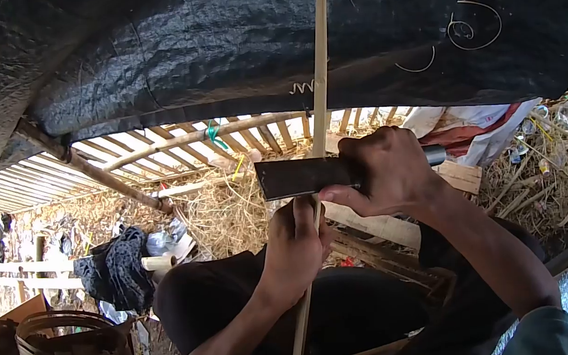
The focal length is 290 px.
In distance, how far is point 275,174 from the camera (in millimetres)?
243

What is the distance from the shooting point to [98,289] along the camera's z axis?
3.844 feet

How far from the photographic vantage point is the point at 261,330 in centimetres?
26.4

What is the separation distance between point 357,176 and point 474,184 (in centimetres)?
77.5

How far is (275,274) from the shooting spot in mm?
253

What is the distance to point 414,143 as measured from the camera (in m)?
0.285

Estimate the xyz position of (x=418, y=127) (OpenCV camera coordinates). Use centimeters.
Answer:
(54.8, -20.5, 107.1)

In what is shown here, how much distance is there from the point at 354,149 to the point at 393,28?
9.89 inches

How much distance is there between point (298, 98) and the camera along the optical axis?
696 millimetres

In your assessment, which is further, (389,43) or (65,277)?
(65,277)

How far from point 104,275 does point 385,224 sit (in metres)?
1.327

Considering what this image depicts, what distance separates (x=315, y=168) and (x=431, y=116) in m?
0.929

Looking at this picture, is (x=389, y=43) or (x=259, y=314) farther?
(x=389, y=43)

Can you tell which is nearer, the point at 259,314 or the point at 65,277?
the point at 259,314

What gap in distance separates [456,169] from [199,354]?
909 mm

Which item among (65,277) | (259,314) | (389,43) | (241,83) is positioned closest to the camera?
(259,314)

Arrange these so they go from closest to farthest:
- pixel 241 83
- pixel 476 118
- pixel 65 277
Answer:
1. pixel 241 83
2. pixel 476 118
3. pixel 65 277

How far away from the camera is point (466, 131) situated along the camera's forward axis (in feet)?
3.188

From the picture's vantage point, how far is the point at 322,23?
27.4cm

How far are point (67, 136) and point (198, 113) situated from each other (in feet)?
1.689

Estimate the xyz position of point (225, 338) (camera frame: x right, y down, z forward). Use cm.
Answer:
(-6.3, 17.1, 26.7)

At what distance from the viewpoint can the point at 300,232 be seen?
0.258 m

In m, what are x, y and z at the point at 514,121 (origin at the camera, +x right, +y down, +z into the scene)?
(0.846, -0.201, 0.791)
